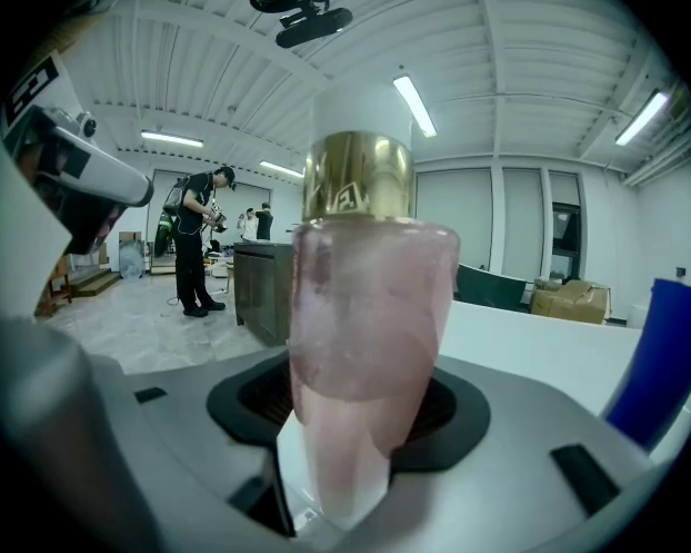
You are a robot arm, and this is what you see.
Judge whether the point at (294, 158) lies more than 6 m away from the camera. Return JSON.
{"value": false}
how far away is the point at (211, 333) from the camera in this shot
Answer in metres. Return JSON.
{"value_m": 1.19}
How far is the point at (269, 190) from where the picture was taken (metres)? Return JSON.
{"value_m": 4.79}
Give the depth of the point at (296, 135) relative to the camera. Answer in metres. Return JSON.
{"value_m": 2.52}
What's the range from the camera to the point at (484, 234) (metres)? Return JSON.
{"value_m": 2.44}
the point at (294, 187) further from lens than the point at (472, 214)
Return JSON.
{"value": true}
